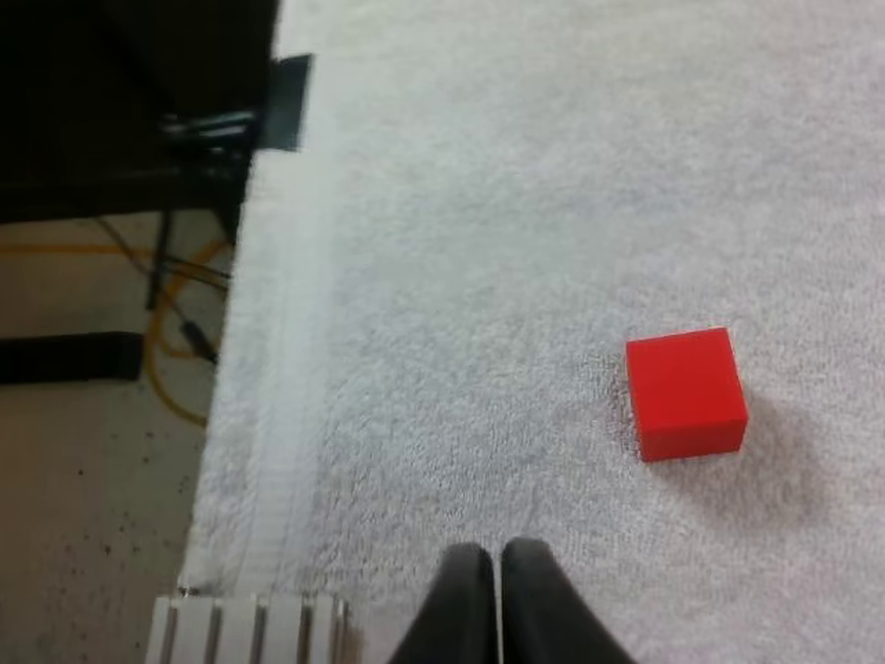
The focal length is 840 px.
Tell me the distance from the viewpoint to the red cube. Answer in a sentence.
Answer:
I'd say 31cm.
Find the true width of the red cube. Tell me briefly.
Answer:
4cm
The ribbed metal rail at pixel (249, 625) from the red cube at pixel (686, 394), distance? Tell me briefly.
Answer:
19cm or so.
